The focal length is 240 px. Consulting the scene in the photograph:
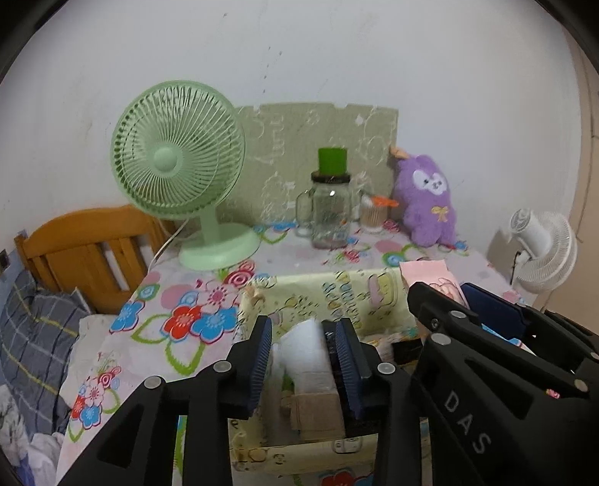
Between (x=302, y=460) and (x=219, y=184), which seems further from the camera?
(x=219, y=184)

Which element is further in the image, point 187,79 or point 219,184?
point 187,79

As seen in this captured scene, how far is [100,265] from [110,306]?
0.546 ft

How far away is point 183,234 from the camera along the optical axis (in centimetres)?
53.9

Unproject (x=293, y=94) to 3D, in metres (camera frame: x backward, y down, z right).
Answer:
(-0.432, -0.319, -0.013)

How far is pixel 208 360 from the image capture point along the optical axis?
0.231 m

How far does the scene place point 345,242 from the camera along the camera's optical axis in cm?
44.3

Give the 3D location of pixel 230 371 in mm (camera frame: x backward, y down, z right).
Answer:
(-68, 43, -24)

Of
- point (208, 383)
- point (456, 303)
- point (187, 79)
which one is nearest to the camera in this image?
point (208, 383)

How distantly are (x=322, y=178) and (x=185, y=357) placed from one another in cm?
33.8

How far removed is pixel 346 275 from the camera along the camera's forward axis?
21.0 centimetres

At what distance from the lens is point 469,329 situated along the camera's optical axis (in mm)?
62

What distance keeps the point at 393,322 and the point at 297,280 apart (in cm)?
11.9

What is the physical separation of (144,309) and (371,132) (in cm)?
56.8

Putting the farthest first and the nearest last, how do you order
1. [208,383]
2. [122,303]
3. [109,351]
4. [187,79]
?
[122,303]
[187,79]
[109,351]
[208,383]

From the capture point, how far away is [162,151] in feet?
0.832

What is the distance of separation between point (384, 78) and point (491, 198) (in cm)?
49.1

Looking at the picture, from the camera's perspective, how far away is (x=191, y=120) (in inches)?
10.00

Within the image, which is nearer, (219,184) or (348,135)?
(219,184)

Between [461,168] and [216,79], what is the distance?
646 mm

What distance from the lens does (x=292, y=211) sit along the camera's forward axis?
558 millimetres

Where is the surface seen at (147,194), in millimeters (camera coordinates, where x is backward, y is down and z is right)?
(-289, -76, -221)

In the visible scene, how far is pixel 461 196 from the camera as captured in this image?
551 millimetres
